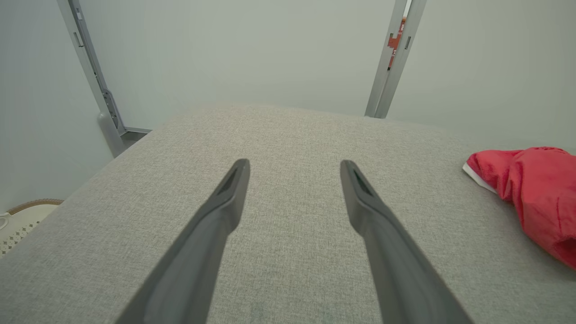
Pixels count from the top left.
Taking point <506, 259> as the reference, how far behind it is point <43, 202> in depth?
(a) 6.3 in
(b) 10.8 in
(b) 10.8 in
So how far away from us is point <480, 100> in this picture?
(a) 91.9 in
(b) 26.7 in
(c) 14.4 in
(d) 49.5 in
(b) 26.7 in
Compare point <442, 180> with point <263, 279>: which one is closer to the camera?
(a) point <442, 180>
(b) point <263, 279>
(b) point <263, 279>
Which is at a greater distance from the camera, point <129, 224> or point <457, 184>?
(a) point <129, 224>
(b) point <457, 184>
(b) point <457, 184>
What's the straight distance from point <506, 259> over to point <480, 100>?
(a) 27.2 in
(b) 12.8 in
(a) 27.2 in
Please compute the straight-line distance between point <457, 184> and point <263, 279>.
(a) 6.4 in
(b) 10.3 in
(b) 10.3 in
